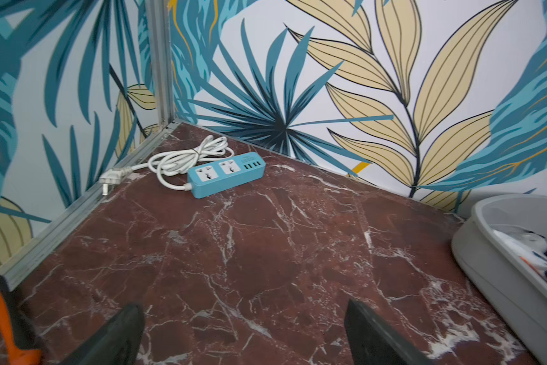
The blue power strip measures fifty-five millimetres across.
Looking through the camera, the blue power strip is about three hundred ninety-three millimetres away.
